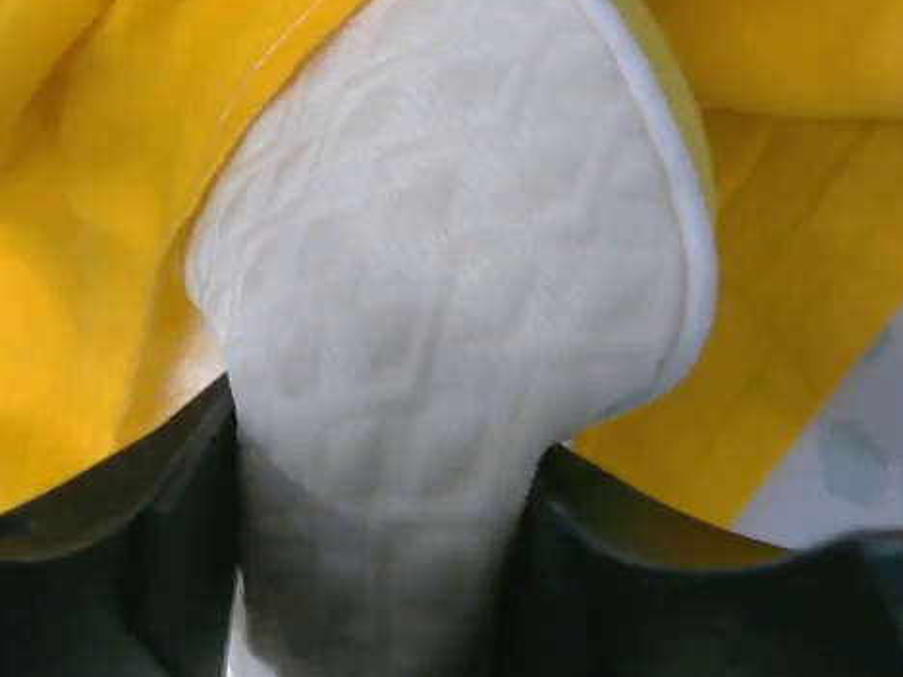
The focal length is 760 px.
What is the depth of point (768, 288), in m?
0.17
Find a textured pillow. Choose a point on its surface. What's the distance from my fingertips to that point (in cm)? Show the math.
Where the fingertips would meet: pixel (347, 389), depth ≈ 14.9 cm
Textured pillow: pixel (456, 247), depth ≈ 9.6 cm
Ahead = object depth − fingertip depth = 9.6 − 14.9 = -5.3 cm
Right of the fingertips ≈ 1.4 cm
Down from the fingertips ≈ -2.4 cm
Distance = √(ahead² + right² + down²) = √((-5.3)² + 1.4² + (-2.4)²) = 6.0 cm
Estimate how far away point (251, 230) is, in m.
0.12
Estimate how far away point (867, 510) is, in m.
0.17
